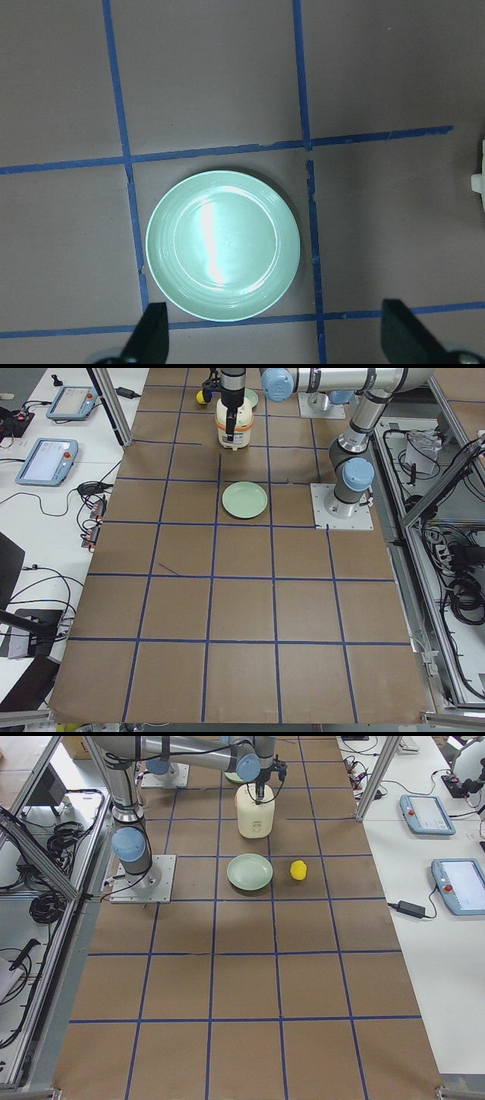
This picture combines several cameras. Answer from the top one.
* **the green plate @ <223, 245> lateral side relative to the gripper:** Left.
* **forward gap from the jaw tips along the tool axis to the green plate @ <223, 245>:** 13 inches.
